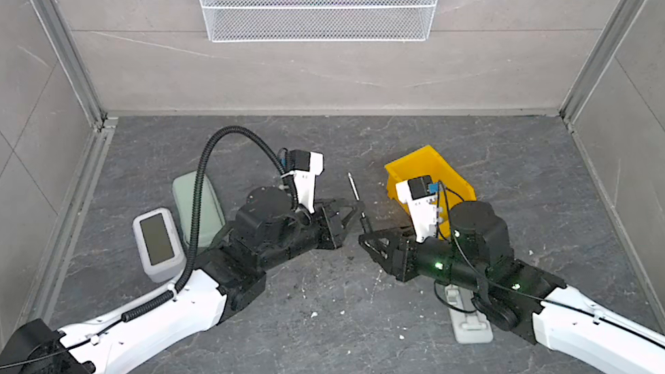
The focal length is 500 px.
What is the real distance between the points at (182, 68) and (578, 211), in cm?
94.1
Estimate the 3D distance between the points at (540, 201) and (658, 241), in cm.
22.4
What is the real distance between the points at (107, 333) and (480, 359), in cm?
64.6
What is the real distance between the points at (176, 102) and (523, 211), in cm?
85.7
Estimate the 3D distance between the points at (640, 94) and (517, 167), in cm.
28.5
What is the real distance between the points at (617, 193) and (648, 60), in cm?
30.0
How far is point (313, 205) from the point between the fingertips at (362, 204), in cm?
10.6
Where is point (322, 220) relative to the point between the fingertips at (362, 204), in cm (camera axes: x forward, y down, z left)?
-8.5, 1.4, 6.3
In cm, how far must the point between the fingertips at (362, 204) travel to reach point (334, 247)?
11.3
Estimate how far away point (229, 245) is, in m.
0.642
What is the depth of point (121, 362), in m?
0.472
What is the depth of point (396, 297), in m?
0.932
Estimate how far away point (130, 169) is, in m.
1.127
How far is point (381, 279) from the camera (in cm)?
95.5
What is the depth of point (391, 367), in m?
0.850
